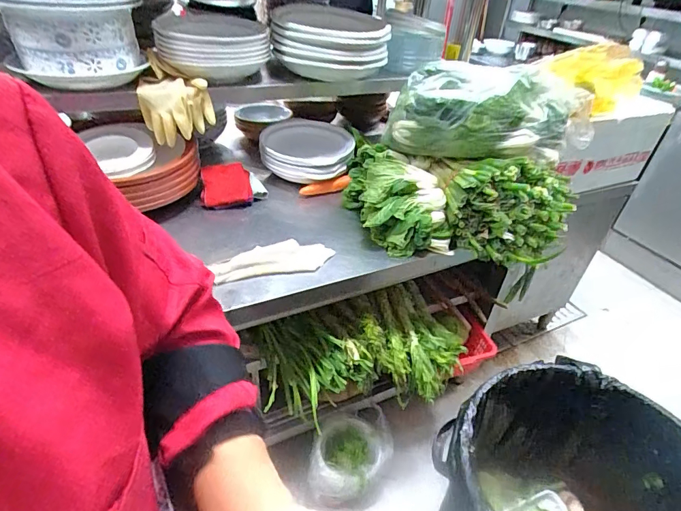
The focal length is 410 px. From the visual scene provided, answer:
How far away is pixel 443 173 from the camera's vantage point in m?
1.238

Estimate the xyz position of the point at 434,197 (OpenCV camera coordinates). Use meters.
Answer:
(0.248, -0.152, 1.075)

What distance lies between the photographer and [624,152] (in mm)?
1456

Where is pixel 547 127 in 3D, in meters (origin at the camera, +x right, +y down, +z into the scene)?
(0.528, -0.328, 1.043)

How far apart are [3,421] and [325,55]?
1.132 metres

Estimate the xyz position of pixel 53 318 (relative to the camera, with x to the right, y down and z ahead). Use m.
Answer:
(-0.135, 0.030, 0.192)

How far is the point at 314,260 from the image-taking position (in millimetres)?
1031

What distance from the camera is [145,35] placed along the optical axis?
1.071m

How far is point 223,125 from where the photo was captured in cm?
149.2

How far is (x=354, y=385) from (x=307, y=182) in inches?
25.16

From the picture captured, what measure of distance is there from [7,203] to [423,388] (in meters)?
1.132

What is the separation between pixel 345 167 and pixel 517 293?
652 mm

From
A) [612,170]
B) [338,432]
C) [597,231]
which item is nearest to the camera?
[338,432]

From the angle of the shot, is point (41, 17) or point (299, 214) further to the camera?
point (299, 214)

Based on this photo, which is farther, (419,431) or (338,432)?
(419,431)

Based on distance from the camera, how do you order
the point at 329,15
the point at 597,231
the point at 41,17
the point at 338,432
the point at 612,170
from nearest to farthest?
the point at 41,17, the point at 329,15, the point at 338,432, the point at 612,170, the point at 597,231

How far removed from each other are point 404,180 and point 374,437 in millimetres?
816

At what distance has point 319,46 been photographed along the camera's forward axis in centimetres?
104.9

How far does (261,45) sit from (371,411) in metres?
1.109

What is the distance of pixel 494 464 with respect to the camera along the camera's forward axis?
1018 millimetres

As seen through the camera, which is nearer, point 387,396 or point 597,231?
point 387,396

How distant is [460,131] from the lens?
1023 millimetres

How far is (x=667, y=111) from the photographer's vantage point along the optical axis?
1.368 metres
